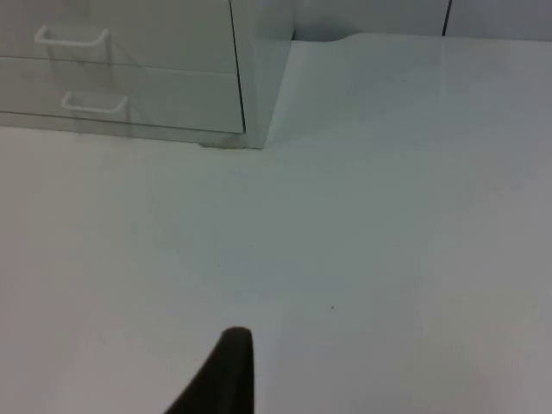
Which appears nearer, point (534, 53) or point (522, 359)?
point (522, 359)

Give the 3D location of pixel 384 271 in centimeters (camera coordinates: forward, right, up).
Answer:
(46.6, 9.7, -4.4)

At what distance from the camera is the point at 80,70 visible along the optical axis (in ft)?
1.768

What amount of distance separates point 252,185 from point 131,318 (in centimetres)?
18.4

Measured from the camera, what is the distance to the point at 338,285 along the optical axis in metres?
0.459

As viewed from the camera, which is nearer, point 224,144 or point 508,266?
point 508,266

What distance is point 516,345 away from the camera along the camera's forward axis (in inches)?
16.34

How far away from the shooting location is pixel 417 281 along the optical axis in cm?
45.8

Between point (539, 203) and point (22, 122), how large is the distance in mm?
564

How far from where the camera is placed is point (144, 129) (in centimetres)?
58.9

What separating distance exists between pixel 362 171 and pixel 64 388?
1.129 feet

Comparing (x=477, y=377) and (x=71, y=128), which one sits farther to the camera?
(x=71, y=128)

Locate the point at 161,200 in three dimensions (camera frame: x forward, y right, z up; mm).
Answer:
(537, -116, 22)

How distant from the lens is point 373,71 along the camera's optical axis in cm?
67.1

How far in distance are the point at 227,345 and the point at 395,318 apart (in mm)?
350

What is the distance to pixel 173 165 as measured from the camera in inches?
22.49

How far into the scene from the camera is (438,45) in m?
0.704

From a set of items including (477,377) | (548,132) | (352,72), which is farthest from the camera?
(352,72)

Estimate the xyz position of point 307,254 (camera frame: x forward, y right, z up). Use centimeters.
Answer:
(48.2, 3.0, -3.0)

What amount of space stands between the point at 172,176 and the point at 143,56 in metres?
0.123

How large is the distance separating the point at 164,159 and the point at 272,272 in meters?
0.198

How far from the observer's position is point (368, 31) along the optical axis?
2.389ft

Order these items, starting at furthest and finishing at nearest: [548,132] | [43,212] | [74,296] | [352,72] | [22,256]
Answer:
1. [352,72]
2. [548,132]
3. [43,212]
4. [22,256]
5. [74,296]
